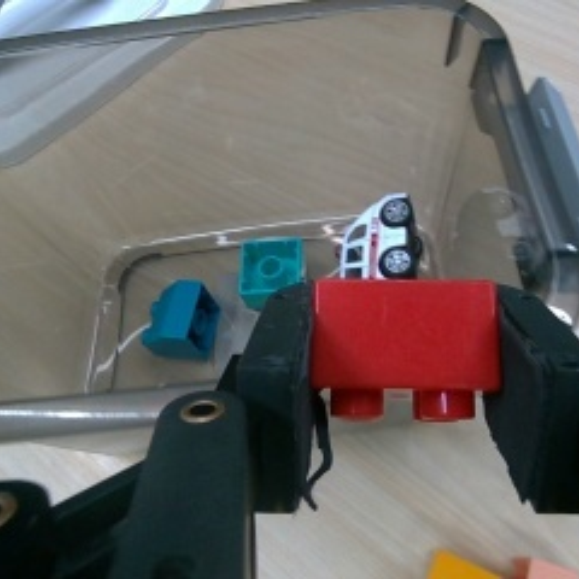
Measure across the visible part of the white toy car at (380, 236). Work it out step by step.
Physical span ≈ 3.7 cm
Edges: (346, 236), (418, 236)
Span in the image = 418 - 346 = 72 px
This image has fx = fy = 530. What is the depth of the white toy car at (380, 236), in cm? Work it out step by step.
Depth = focal length · physical span / span in the image = 530 · 3.7 / 72 = 27.2 cm
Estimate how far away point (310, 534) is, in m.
0.24
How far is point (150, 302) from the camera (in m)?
0.30
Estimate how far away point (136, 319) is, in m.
0.30
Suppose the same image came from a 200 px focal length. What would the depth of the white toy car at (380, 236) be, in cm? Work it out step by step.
Depth = focal length · physical span / span in the image = 200 · 3.7 / 72 = 10.3 cm
